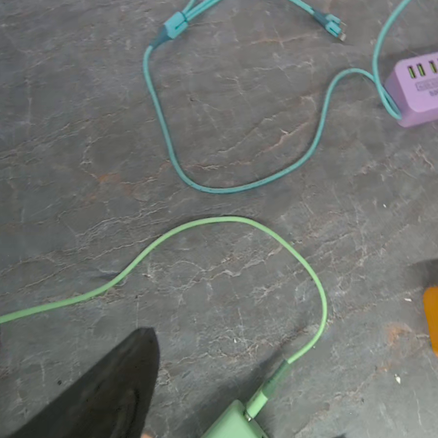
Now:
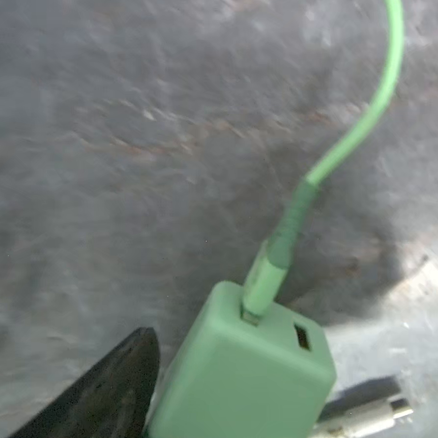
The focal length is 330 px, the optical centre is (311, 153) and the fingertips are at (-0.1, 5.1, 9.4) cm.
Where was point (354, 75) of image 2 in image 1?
[316, 311]
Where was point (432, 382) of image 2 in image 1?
out of view
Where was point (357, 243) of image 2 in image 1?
[327, 394]
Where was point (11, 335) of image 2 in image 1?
out of view
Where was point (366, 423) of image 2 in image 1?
out of view
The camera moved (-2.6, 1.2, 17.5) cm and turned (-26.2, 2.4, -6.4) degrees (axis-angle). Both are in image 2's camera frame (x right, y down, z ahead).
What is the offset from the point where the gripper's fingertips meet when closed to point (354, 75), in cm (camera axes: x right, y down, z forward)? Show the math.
In image 1: (316, 311)
Lens distortion: small, but non-square pixels can throw off triangulation
Depth by eye ≈ 10.4 cm
Right of the camera ≈ 1.4 cm
Down from the camera ≈ -2.3 cm
From the fingertips = (right, down, depth) - fingertips = (1.4, -2.3, 10.4) - (-0.1, 5.1, 9.4) = (1.5, -7.4, 1.0) cm
Would closing now pinch that exact spot? no
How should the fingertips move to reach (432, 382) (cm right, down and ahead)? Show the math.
In image 1: out of view, so can't triangulate
Depth by eye ≈ 12.4 cm
Right of the camera ≈ 4.6 cm
Down from the camera ≈ 8.0 cm
From the fingertips = (right, down, depth) - fingertips = (4.6, 8.0, 12.4) - (-0.1, 5.1, 9.4) = (4.7, 2.9, 3.0) cm
Would closing now pinch that exact spot? no
